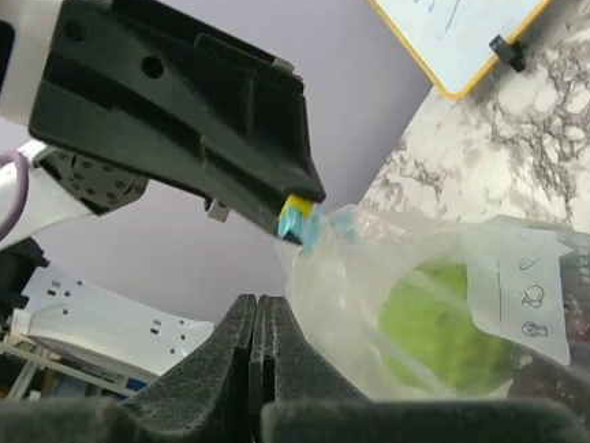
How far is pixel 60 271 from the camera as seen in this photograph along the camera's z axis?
52.4 centimetres

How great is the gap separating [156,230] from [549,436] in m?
0.814

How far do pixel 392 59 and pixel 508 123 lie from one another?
25.7 centimetres

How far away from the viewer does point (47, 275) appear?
51.5 centimetres

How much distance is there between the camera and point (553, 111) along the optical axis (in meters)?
0.463

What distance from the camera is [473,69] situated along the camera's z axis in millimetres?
556

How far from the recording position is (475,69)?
55.3cm

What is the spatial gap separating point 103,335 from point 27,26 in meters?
0.375

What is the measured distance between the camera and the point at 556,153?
1.434 ft

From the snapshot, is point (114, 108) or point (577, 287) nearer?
point (114, 108)

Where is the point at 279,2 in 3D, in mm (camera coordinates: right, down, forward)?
(-20, -279, 692)

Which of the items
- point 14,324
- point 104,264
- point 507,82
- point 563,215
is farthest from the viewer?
point 104,264

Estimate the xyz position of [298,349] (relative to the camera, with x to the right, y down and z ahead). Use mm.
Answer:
(1, 24, 100)

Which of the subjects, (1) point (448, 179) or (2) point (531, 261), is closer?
(2) point (531, 261)

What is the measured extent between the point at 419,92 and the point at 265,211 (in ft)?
2.041

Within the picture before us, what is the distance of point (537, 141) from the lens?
1.530ft

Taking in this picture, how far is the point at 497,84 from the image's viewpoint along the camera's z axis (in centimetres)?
56.6

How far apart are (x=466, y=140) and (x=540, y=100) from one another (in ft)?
0.323

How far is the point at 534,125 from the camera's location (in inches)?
18.91

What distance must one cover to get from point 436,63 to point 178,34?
1.387ft

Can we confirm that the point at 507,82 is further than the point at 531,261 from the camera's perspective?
Yes

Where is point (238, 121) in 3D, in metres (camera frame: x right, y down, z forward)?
(-0.022, -0.039, 0.211)

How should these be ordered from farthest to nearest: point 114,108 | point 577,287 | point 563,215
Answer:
point 563,215, point 577,287, point 114,108
